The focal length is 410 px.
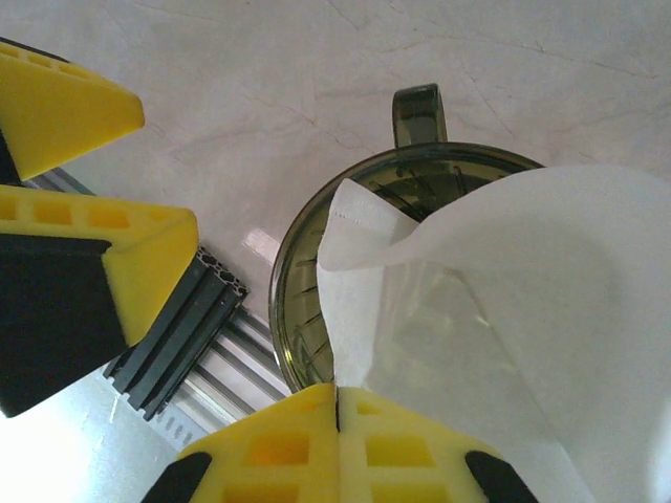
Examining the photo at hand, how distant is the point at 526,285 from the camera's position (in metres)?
0.106

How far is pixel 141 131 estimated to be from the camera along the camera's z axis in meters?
0.339

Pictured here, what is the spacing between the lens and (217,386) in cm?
35.1

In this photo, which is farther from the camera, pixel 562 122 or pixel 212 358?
pixel 212 358

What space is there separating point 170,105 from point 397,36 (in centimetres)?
18.3

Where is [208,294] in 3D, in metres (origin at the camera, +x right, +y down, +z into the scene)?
(-0.094, 0.032, 0.316)

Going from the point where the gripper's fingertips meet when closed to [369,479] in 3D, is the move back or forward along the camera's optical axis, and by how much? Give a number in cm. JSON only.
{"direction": "back", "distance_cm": 3.6}

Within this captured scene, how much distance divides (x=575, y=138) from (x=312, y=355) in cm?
20.7

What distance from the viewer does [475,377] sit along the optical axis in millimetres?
113

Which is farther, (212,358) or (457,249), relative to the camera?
(212,358)

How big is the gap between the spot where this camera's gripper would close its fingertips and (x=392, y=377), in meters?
0.028

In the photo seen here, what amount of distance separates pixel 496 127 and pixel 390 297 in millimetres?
188

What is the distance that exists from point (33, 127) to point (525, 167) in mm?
191

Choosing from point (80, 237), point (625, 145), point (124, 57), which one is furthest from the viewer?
point (124, 57)

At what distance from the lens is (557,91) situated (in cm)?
24.0

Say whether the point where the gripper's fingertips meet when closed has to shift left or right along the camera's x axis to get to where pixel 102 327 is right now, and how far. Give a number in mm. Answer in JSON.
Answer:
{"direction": "left", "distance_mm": 60}

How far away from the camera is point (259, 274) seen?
32.2cm

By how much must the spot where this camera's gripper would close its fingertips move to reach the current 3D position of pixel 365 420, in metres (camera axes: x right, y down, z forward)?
(0.005, -0.005, -0.020)

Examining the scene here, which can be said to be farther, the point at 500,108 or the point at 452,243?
the point at 500,108

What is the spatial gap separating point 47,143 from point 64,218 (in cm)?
10.5

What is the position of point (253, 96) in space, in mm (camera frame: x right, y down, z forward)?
(-57, -115, 303)

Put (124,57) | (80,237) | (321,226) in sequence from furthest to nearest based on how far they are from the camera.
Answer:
(124,57)
(321,226)
(80,237)

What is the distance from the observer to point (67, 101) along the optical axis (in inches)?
6.85

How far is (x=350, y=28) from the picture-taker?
0.895 feet

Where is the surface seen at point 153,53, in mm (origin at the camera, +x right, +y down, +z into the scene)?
(-141, -158, 324)

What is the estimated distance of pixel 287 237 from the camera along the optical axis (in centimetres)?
12.9

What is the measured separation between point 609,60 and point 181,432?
16.67 inches
